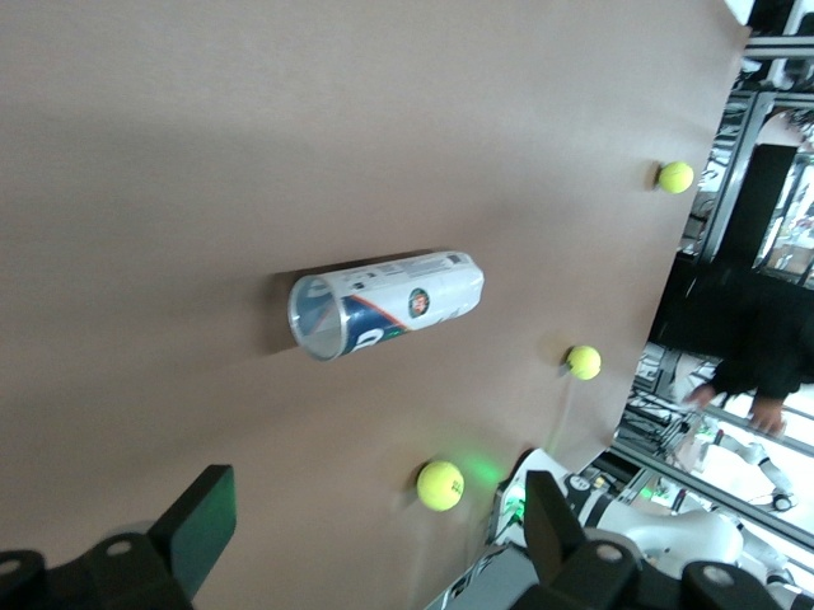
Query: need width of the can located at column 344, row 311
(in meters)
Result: 0.070m.
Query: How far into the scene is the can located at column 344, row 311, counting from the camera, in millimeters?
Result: 408mm.
